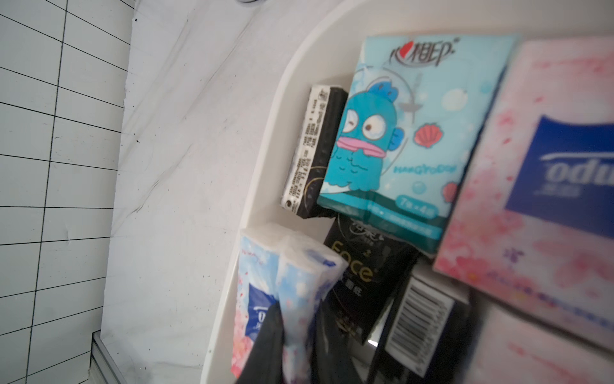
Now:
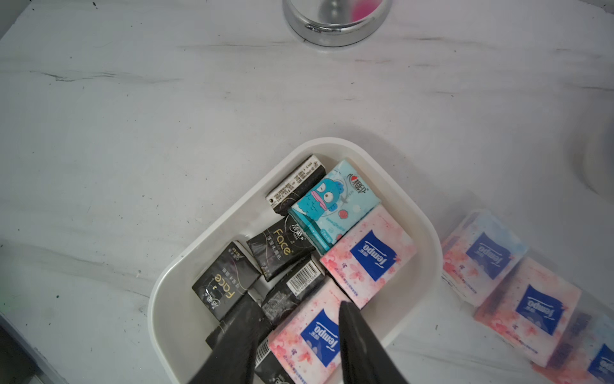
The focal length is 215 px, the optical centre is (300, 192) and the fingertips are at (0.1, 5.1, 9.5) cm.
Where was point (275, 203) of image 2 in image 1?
[296, 203]
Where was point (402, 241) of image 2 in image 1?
out of view
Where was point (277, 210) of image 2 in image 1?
[304, 213]
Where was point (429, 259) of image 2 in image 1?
out of view
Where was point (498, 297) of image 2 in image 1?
out of view
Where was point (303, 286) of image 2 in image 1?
[426, 348]
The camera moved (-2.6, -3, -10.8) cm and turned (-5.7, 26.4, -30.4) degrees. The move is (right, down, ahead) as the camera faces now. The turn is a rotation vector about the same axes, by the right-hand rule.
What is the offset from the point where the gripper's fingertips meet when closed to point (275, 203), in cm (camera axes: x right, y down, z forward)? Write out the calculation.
Match in image 1: (296, 203)
Lens distortion: small
Without the rotation = (296, 203) rotated by (5.7, -26.4, 30.4) degrees = (193, 150)
Parallax in x = 193 - 275 = -82 px
Pixels from centre = 193 - 300 = -107 px
Depth = (focal length * move right - pixels from centre * move ahead) / parallax = (215 * (-2.6) - (-107) * (-10.8)) / (-82) = (-559 - 1155.6) / (-82) = -1714.6 / (-82) = 20.9 cm
Right of the camera = (x - centre x) * depth / focal length = (275 - 300) * 20.9 / 215 = -2.4 cm
Down from the camera = (y - centre y) * depth / focal length = (203 - 192) * 20.9 / 215 = 1.1 cm
Offset = (right, down, depth) - fingertips = (-2.4, 1.1, 20.9) - (0.1, 5.1, 9.5) = (-2.5, -4.0, 11.4) cm
Would the fingertips close on that exact spot? no
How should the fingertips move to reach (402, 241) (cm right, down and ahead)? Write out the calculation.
Match in image 1: out of view, so can't triangulate
Depth by eye ≈ 19.1 cm
Right of the camera ≈ 9.1 cm
Down from the camera ≈ 4.1 cm
Offset = (right, down, depth) - fingertips = (9.1, 4.1, 19.1) - (0.1, 5.1, 9.5) = (9.0, -1.0, 9.6) cm
Would the fingertips close on that exact spot? no
